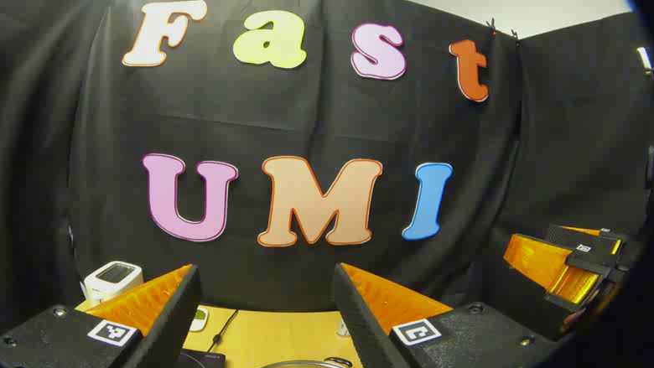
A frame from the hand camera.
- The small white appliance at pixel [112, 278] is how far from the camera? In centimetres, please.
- 54.9 cm
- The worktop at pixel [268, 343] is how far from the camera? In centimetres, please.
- 65.2 cm
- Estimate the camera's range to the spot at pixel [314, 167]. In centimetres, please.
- 72.1 cm
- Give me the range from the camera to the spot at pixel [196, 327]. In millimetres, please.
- 630 mm
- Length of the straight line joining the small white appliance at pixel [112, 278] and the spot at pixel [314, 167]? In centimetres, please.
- 70.4 cm
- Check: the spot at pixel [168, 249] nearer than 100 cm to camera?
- Yes
